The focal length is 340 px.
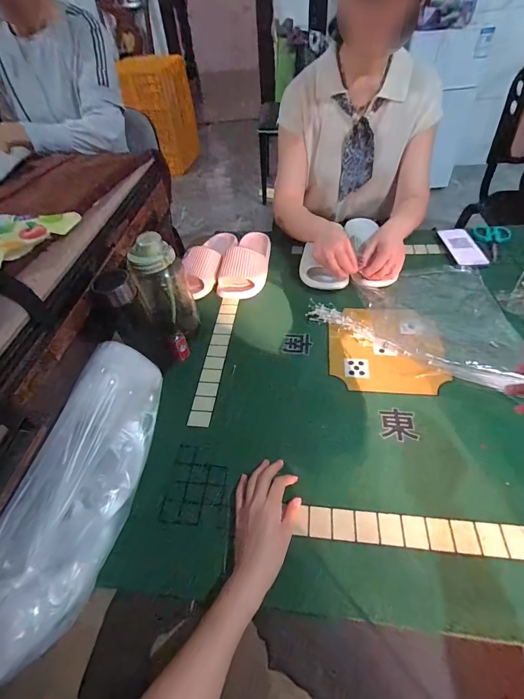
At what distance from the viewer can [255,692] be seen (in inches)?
14.73

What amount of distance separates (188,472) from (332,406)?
0.877ft

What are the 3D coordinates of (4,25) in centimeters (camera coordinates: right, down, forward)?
(-74.0, -93.2, 98.8)

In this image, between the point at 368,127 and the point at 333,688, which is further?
the point at 368,127

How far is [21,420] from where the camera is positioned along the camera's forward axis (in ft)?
1.382

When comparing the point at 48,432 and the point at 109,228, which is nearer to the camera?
the point at 48,432

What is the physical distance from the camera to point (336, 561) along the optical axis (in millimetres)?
450

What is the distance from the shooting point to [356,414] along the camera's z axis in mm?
594

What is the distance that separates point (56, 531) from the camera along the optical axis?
43.8cm

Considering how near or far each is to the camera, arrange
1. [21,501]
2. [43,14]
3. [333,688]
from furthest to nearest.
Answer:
[43,14] → [21,501] → [333,688]

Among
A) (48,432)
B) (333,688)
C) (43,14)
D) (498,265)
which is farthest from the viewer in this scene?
(43,14)

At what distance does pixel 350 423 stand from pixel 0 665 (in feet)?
1.751

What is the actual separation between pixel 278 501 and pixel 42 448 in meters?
0.320

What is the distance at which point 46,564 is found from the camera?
1.408 feet

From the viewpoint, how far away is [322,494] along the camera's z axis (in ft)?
1.699

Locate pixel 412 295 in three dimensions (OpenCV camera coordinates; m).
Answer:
(0.336, -0.120, 0.767)

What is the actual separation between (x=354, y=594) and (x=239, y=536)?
0.522 feet

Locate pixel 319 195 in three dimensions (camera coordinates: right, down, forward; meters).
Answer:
(0.169, -0.449, 1.002)

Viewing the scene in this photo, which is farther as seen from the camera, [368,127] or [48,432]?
[368,127]

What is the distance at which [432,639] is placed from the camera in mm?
387

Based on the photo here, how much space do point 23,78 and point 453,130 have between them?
95.61 inches

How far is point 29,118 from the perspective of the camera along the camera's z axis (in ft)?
3.528

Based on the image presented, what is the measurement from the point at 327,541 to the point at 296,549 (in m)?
0.044
